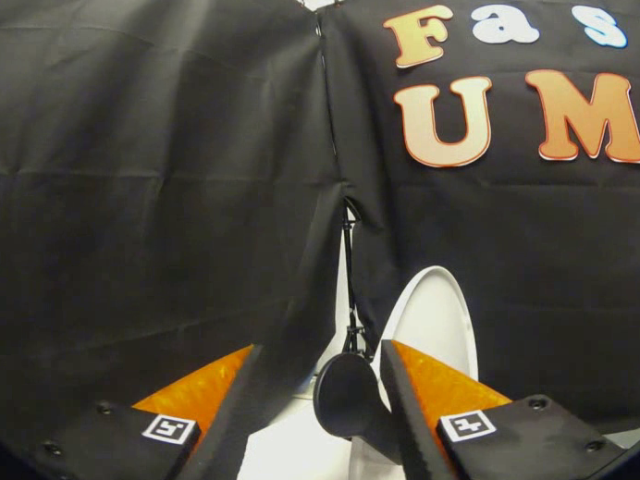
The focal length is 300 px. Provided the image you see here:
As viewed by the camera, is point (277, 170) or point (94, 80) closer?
point (94, 80)

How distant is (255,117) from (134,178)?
43.3 cm

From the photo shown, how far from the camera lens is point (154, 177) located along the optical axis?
57.8 centimetres

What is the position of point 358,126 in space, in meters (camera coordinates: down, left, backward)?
(-0.500, -0.147, -1.084)

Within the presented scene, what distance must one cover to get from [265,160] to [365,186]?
0.425 meters

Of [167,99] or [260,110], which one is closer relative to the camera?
[167,99]

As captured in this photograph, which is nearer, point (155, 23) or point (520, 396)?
point (155, 23)

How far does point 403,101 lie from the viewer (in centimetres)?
94.9

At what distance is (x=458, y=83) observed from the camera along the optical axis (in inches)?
31.73

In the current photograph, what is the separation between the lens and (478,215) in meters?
0.858

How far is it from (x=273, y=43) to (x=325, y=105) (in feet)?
1.190

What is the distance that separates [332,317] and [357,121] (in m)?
0.858

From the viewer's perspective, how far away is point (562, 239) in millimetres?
682

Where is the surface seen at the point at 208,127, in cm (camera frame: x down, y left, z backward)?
(-32.6, 28.6, -68.7)

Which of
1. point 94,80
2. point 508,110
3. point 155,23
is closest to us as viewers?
point 94,80

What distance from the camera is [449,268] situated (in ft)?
3.170

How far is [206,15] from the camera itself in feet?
2.068

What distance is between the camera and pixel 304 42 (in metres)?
1.016

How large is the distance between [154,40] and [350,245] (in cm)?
103.8

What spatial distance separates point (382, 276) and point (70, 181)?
1.094m

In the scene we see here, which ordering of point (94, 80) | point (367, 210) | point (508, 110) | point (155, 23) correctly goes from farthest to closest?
1. point (367, 210)
2. point (508, 110)
3. point (155, 23)
4. point (94, 80)

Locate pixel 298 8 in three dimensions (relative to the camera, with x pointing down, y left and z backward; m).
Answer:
(-1.199, 0.107, -0.984)

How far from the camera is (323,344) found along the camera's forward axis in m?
1.031
